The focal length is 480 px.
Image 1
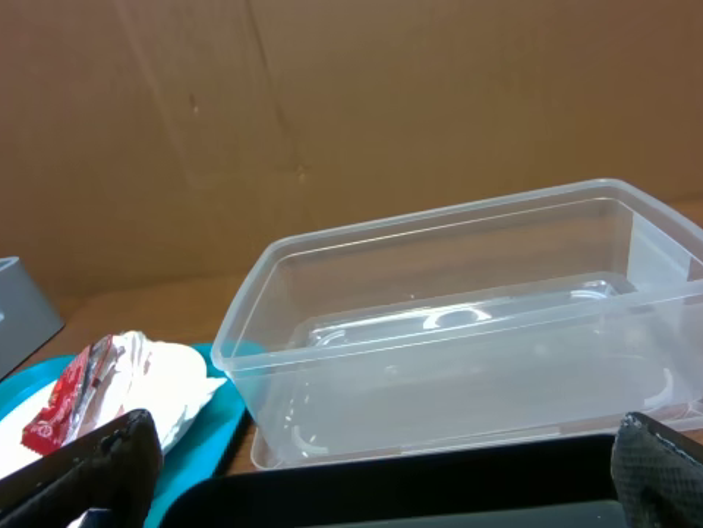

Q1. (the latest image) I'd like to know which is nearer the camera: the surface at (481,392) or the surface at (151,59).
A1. the surface at (481,392)

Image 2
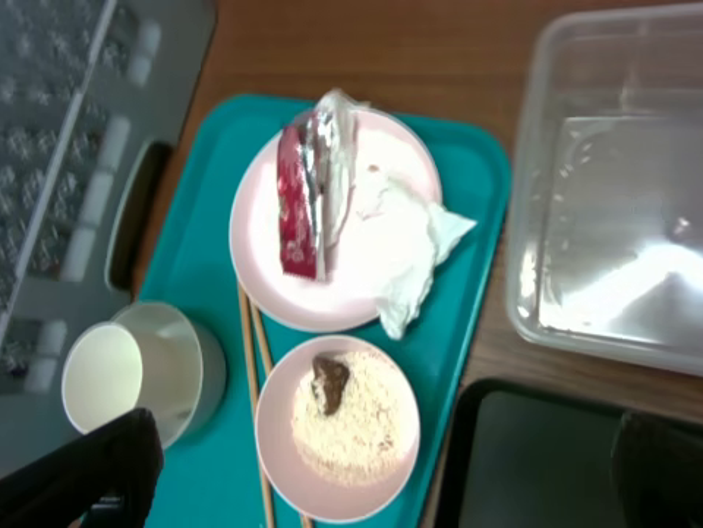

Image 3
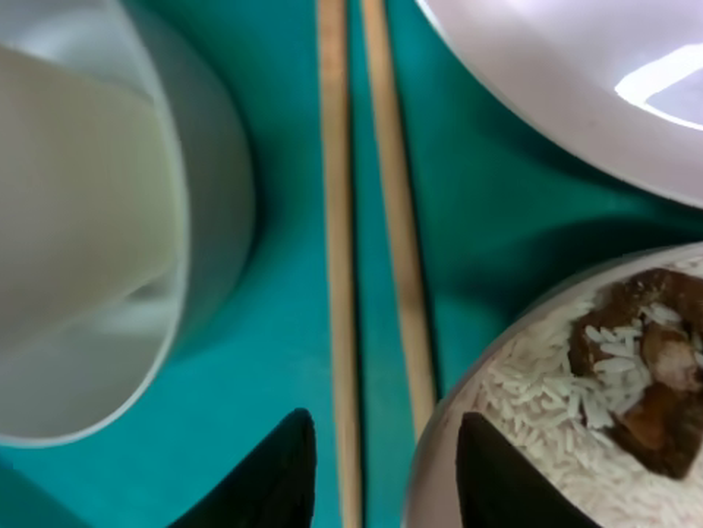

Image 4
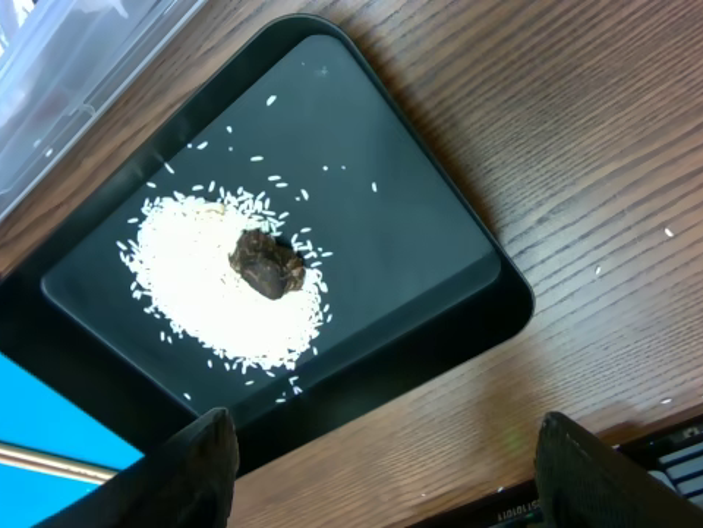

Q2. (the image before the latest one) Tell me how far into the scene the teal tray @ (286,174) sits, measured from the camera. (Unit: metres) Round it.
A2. 0.14 m

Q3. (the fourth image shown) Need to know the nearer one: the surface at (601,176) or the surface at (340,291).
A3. the surface at (601,176)

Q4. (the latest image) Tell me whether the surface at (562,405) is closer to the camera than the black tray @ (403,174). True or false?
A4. false

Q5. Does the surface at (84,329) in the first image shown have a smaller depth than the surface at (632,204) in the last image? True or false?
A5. false

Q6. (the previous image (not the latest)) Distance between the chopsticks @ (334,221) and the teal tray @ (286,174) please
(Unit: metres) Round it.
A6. 0.02 m

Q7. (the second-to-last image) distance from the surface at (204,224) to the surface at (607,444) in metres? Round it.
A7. 0.10 m

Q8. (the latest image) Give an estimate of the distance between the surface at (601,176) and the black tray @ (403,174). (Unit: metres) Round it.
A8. 0.10 m

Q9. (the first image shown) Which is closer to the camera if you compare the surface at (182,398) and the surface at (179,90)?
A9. the surface at (182,398)

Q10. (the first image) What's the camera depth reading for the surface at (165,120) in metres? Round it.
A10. 0.60 m

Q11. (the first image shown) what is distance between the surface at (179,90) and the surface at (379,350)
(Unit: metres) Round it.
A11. 0.46 m

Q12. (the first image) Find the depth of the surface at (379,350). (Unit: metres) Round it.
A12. 0.26 m

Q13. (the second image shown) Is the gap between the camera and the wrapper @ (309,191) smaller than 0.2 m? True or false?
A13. false

